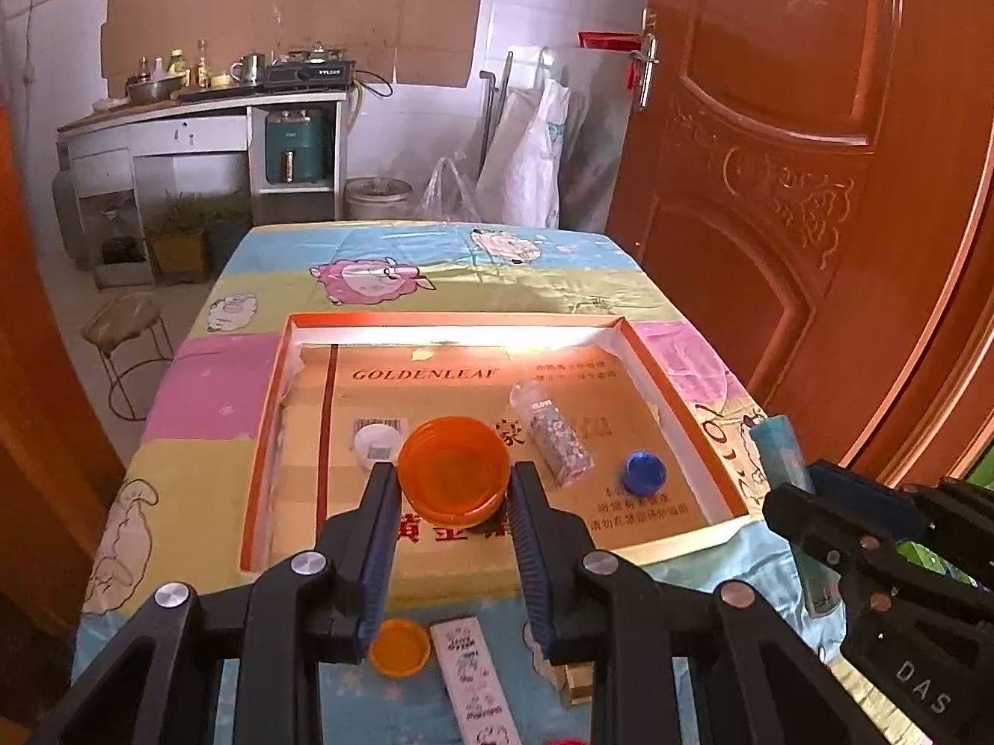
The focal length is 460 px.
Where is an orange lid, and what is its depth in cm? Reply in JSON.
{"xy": [454, 470], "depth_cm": 12.0}
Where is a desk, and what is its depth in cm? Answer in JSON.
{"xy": [198, 401], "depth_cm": 31.0}
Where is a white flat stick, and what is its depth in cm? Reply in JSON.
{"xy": [476, 689], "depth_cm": 17.5}
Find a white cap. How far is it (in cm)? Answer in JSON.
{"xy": [373, 441], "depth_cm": 28.2}
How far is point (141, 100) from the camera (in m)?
1.223
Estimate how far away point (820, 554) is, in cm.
10.1
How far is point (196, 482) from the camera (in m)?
0.254
